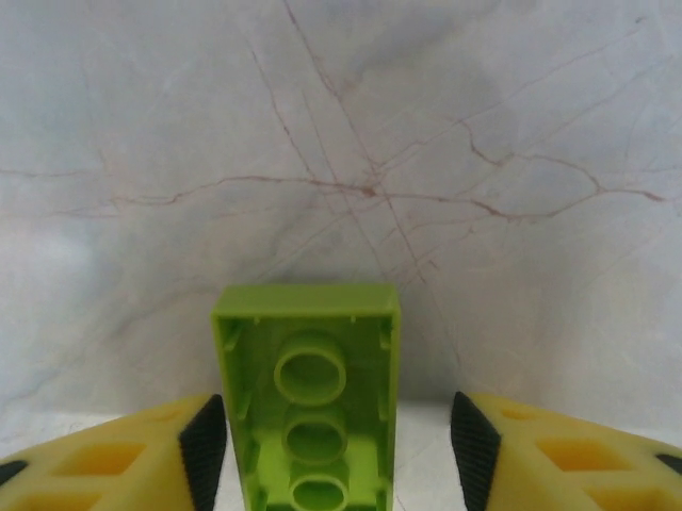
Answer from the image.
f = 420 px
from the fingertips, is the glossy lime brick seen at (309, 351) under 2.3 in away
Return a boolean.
True
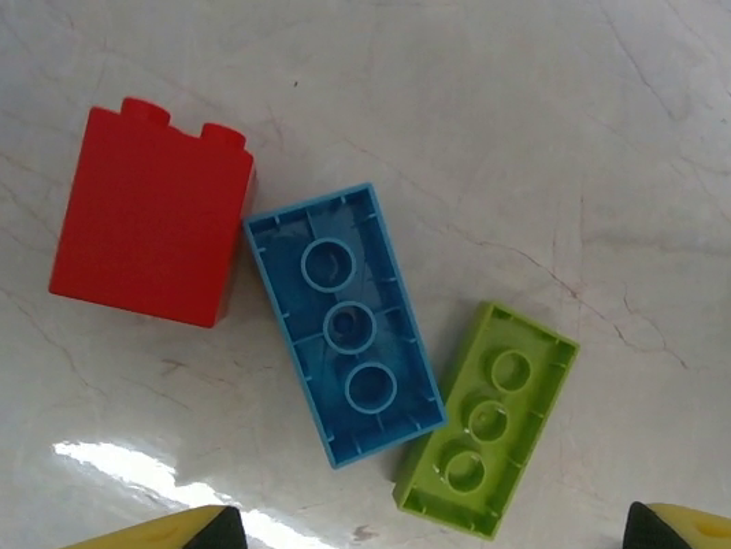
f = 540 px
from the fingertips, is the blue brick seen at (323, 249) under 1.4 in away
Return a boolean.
False
